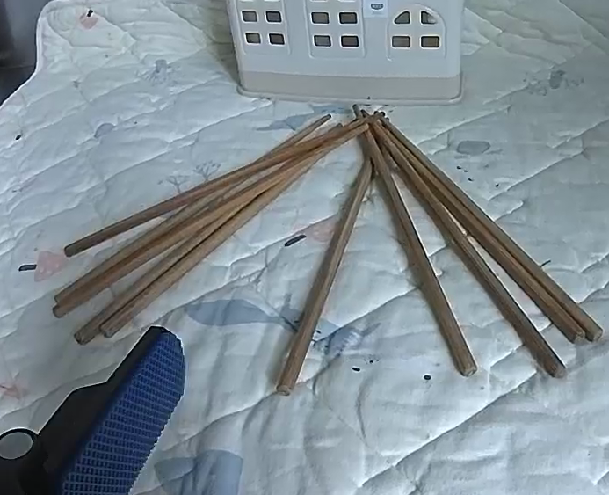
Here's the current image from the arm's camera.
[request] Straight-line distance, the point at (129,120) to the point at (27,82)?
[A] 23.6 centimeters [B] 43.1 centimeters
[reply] A
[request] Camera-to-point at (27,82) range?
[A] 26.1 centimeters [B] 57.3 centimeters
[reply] B
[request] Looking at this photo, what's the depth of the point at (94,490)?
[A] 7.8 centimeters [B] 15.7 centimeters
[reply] A
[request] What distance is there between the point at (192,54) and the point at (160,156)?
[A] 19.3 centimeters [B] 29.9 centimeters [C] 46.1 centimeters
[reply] A
